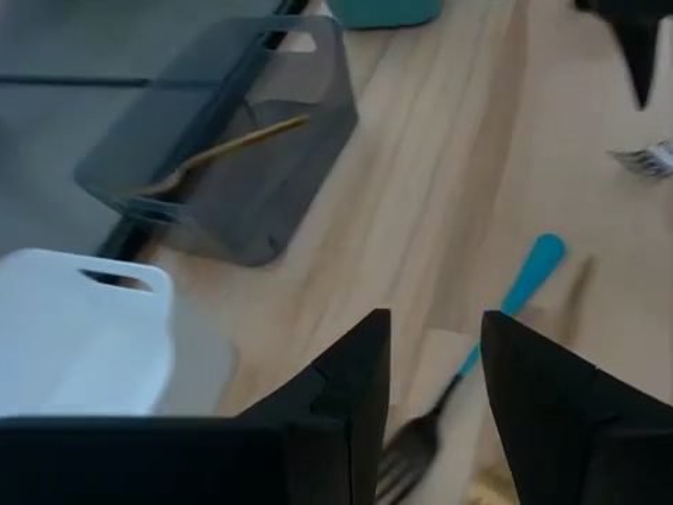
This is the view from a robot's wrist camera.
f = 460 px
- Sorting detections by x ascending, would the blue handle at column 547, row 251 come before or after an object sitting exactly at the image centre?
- After.
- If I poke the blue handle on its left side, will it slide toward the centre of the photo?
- No.
